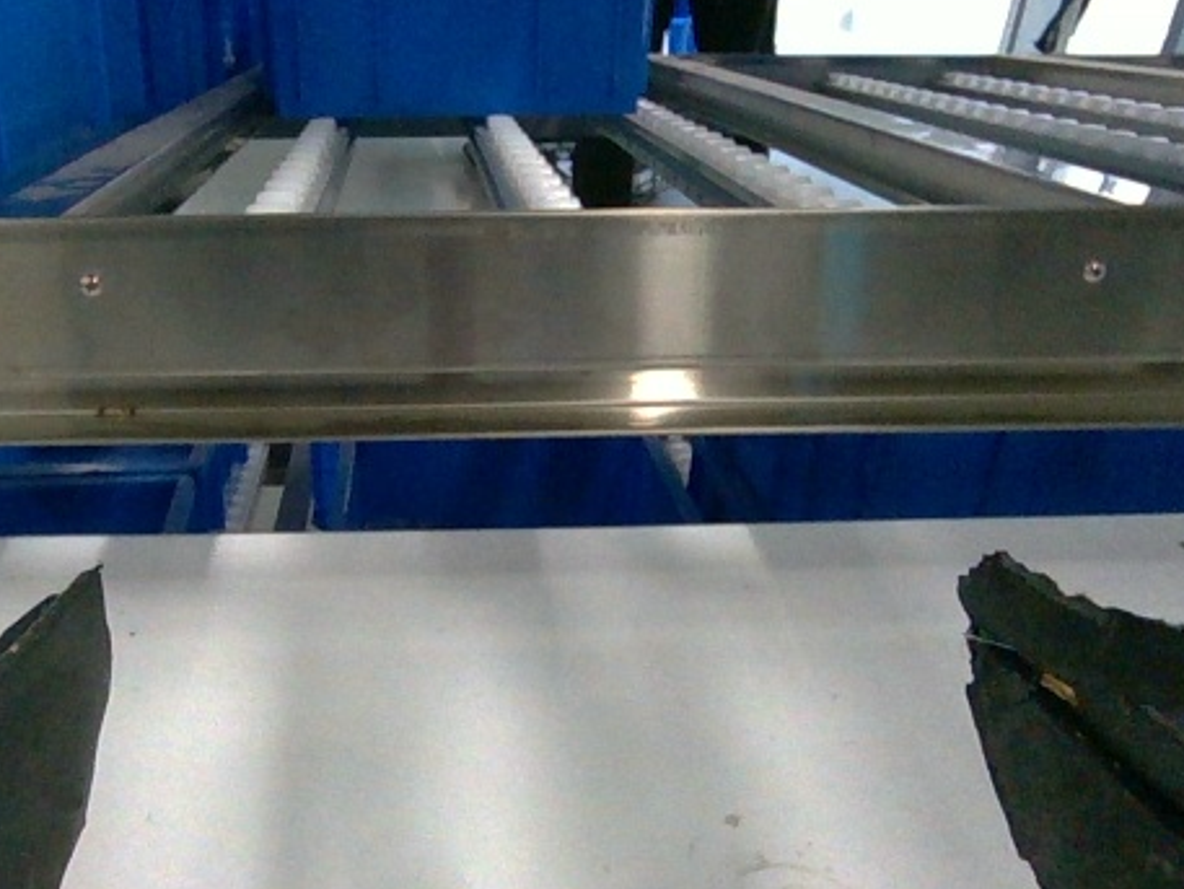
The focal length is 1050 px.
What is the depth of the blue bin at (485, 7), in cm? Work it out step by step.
Real span ≈ 32.2 cm
Edges: (261, 10), (649, 6)
Span in pixels = √((649 − 261)² + (10 − 6)²) = 388 px
Depth = focal length × real span / span in pixels = 1050 × 32.2 / 388 = 87.1 cm
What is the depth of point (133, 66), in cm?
77.7
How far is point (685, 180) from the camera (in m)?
0.780
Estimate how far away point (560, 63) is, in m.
0.889
